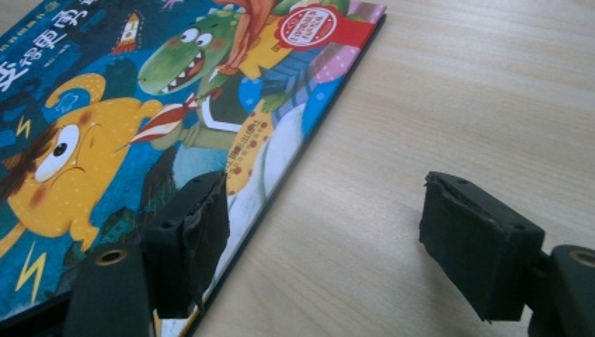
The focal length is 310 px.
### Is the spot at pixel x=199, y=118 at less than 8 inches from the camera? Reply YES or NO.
YES

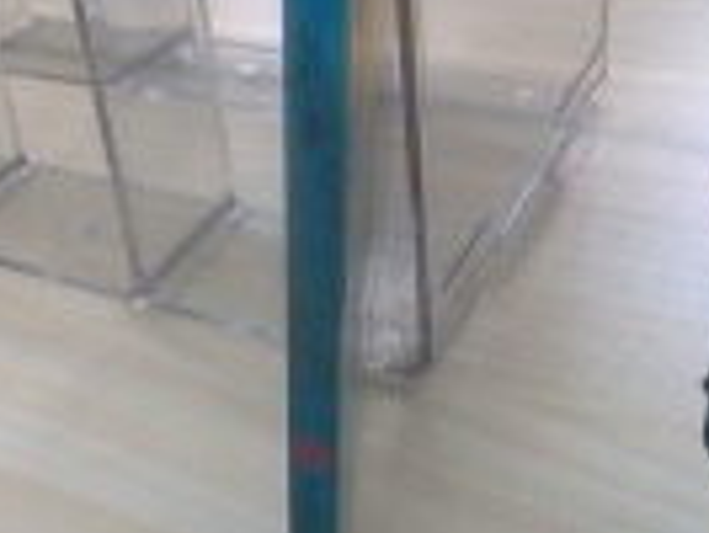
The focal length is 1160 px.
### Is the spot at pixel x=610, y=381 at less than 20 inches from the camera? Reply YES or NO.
YES

